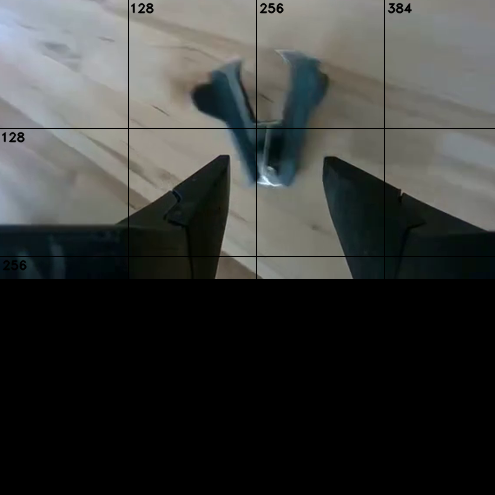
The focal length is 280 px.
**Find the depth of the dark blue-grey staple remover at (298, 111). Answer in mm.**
Approximately 121 millimetres.

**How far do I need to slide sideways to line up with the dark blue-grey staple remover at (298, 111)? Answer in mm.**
Right: 8 millimetres.

